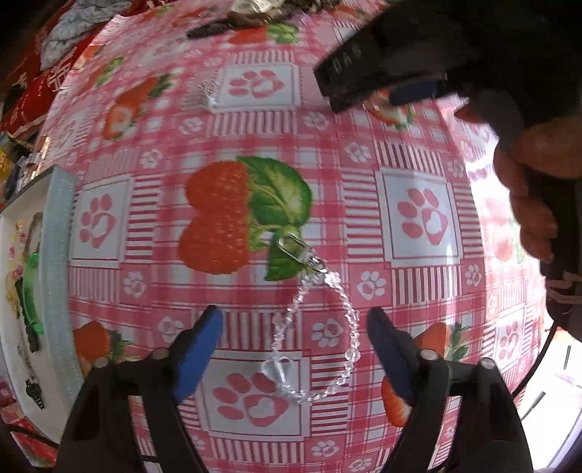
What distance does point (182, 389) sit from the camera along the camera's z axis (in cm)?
6.1

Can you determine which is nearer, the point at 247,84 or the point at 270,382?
the point at 270,382

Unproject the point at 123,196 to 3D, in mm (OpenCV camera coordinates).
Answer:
(-131, -40, 133)

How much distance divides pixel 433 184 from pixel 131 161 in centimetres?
24.5

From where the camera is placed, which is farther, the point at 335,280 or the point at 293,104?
the point at 293,104

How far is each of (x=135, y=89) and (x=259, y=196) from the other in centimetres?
20.7

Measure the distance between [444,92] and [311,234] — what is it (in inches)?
6.02

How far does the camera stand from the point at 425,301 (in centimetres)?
13.5

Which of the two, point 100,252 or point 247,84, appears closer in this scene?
point 100,252

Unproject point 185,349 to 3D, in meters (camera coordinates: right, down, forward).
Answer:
(-0.042, 0.039, 0.073)

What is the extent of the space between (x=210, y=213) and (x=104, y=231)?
9.3 cm

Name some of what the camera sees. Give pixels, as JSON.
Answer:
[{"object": "white tray", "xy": [58, 254]}, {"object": "clear beaded bracelet", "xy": [320, 334]}]

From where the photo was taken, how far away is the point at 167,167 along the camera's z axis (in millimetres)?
139

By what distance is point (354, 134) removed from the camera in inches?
6.02

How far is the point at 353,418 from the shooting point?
0.393ft

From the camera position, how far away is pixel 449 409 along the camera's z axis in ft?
0.40

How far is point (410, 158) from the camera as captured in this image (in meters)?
0.15

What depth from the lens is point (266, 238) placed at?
0.14 metres
